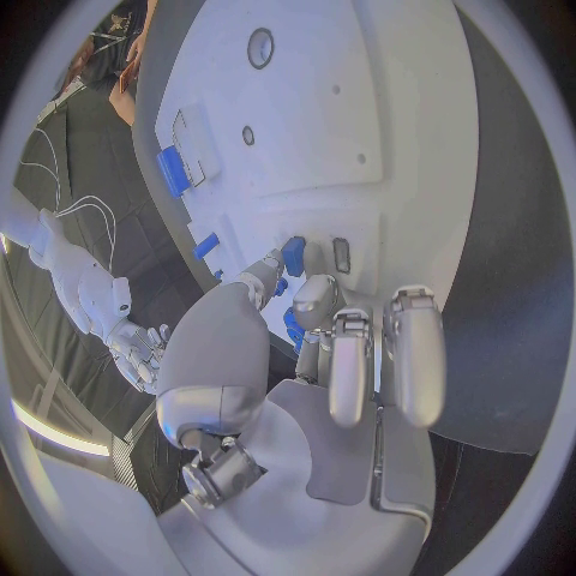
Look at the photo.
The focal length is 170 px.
<question>Of the spot at column 337, row 257 and the spot at column 156, row 269, which is a longer way from the camera?</question>
<answer>The spot at column 156, row 269</answer>
<question>Looking at this photo, is the spot at column 337, row 270 or the spot at column 340, row 196 farther from where the picture was taken?</question>
<answer>The spot at column 337, row 270</answer>
<question>What distance separates the spot at column 232, row 231 from the camera?</question>
<answer>Approx. 20.1 centimeters</answer>
<question>farther from camera: the spot at column 405, row 199 or the spot at column 246, row 225?</question>
<answer>The spot at column 246, row 225</answer>
<question>Tell me the distance between the spot at column 340, row 196 and the spot at column 156, row 269.</question>
<answer>Approx. 116.5 centimeters</answer>
